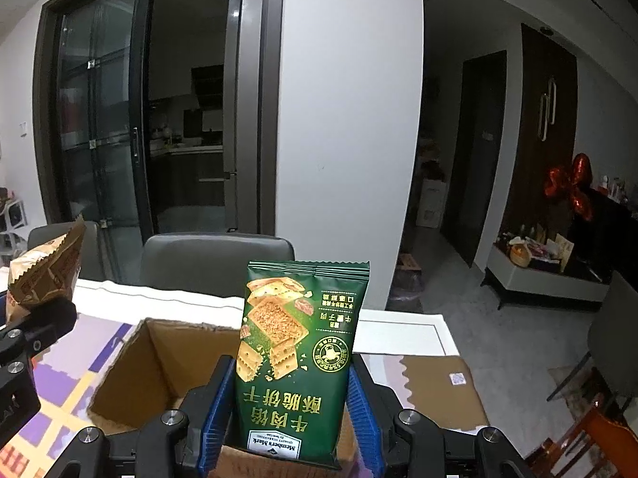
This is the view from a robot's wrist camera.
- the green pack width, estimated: 1.7 inches
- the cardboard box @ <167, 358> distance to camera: 13.4 inches
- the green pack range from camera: 4.4 inches
